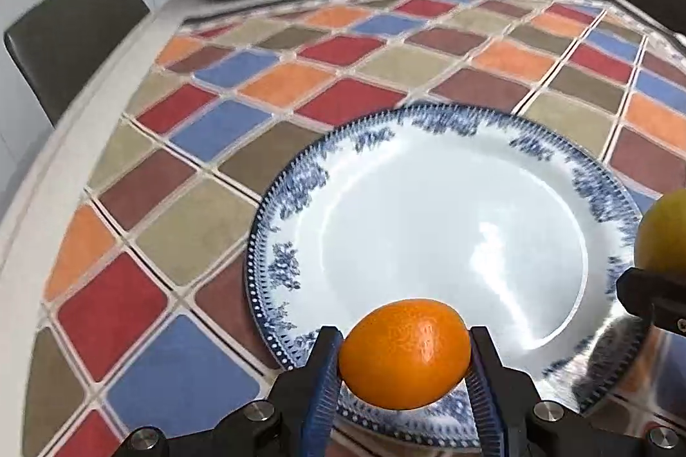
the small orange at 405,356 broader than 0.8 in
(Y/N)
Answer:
Y
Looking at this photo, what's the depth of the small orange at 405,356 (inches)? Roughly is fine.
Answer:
Somewhere near 4 in.
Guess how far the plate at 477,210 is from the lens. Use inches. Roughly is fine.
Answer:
That's 9 in.
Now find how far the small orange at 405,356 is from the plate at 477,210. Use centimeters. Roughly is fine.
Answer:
My estimate is 14 cm.
